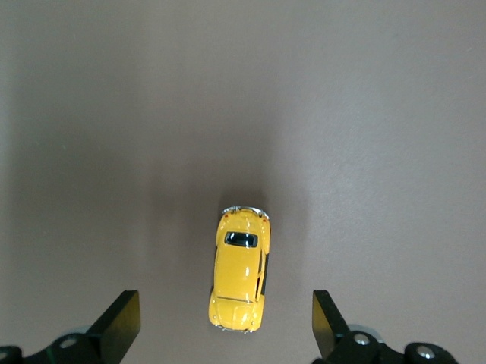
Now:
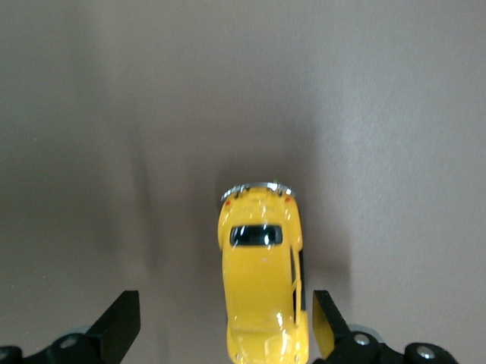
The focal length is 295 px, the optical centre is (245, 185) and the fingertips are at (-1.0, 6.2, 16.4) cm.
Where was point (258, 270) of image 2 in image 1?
[238, 263]
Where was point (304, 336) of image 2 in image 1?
[260, 309]
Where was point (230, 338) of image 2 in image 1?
[212, 304]
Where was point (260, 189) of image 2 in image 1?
[248, 210]
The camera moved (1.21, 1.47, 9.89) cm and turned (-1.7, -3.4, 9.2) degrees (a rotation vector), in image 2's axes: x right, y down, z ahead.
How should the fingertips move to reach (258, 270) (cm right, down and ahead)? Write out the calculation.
Match in image 1: (238, 263)
Lens distortion: small
Without the rotation = (238, 263) rotated by (1.7, 3.4, -9.2) degrees = (267, 253)
Shift in y = 253 − 270 = -17 px
Pixels from centre = 253 − 185 = 68 px
Depth = (focal length × move down − pixels from centre × move ahead) ÷ shift = (295 × 1.47 − 68 × 9.89) ÷ (-17) = (433.65 − 672.52) ÷ (-17) = -238.87 ÷ (-17) = 14.1 cm
Right of the camera = (x − centre x) × depth ÷ focal length = (258 − 245) × 14.1 ÷ 295 = 0.6 cm
Down from the camera = (y − centre y) × depth ÷ focal length = (270 − 185) × 14.1 ÷ 295 = 4.1 cm
From the fingertips = (right, down, depth) − fingertips = (0.6, 4.1, 14.1) − (-1.0, 6.2, 16.4) = (1.6, -2.1, -2.3) cm
Would closing now pinch that exact spot? no
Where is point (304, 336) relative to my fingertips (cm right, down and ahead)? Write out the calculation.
Match in image 1: (260, 309)
Lens distortion: small
Without the rotation = (260, 309) rotated by (1.7, 3.4, -9.2) degrees = (296, 294)
Shift in y = 294 − 336 = -42 px
Pixels from centre = 294 − 185 = 109 px
Depth = (focal length × move down − pixels from centre × move ahead) ÷ shift = (295 × 1.47 − 109 × 9.89) ÷ (-42) = (433.65 − 1078.01) ÷ (-42) = -644.36 ÷ (-42) = 15.3 cm
Right of the camera = (x − centre x) × depth ÷ focal length = (304 − 245) × 15.3 ÷ 295 = 3.1 cm
Down from the camera = (y − centre y) × depth ÷ focal length = (336 − 185) × 15.3 ÷ 295 = 7.8 cm
From the fingertips = (right, down, depth) − fingertips = (3.1, 7.8, 15.3) − (-1.0, 6.2, 16.4) = (4.1, 1.6, -1.1) cm
Would closing now pinch that exact spot? maybe
